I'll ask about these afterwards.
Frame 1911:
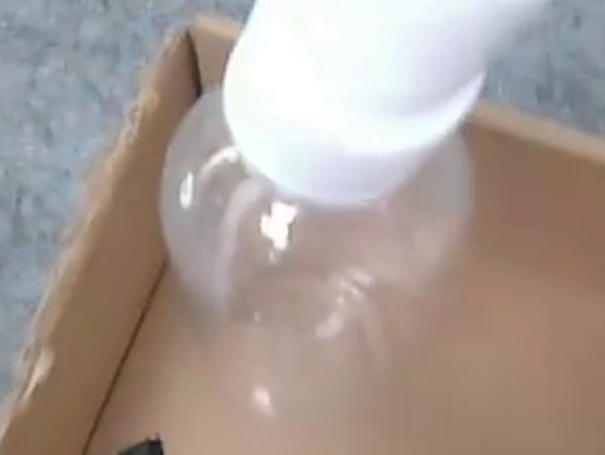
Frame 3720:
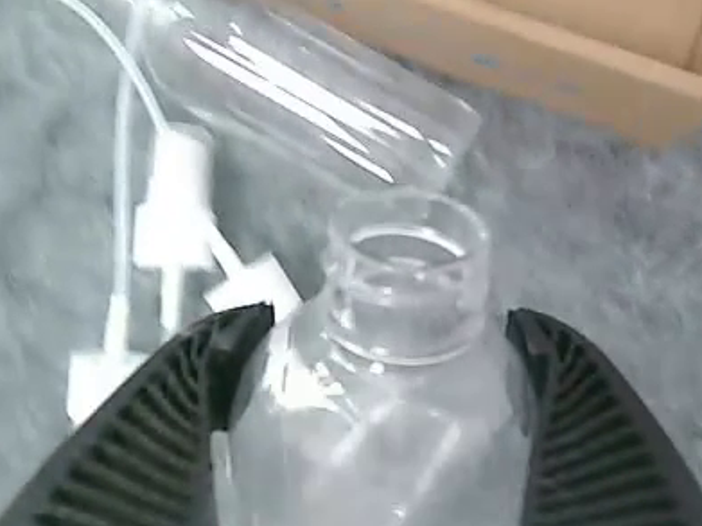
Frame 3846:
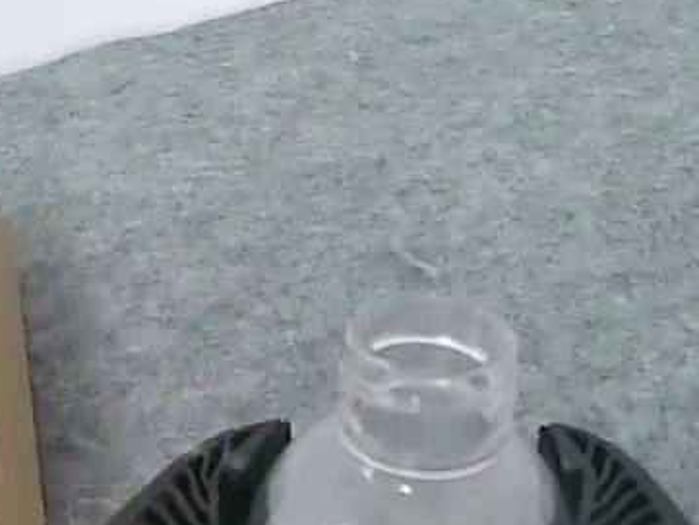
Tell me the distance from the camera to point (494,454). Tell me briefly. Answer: Maybe 11.0 centimeters.
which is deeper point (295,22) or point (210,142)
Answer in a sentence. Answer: Point (295,22) is further.
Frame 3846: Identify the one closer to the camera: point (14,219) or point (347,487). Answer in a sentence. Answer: Point (347,487) is nearer the lens.
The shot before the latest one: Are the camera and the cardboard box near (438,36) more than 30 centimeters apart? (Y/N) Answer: N
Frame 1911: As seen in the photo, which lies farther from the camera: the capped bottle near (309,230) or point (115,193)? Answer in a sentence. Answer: Point (115,193) sits farther back.
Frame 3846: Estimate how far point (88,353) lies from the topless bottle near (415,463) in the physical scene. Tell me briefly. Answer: Best guess: 24.3 centimeters.
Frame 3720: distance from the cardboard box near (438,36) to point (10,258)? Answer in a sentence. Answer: My estimate is 15.0 centimeters.
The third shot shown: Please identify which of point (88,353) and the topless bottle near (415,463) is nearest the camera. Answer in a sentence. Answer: The topless bottle near (415,463) is closer to the camera.
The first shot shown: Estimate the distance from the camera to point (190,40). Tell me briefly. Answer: Approximately 19.5 centimeters.
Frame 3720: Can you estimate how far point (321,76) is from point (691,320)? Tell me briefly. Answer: Looks like 14.1 centimeters.
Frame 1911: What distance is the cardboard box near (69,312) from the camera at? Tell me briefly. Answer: About 16.9 centimeters from the camera.
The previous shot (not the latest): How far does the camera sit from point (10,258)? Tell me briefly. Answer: Maybe 26.2 centimeters.
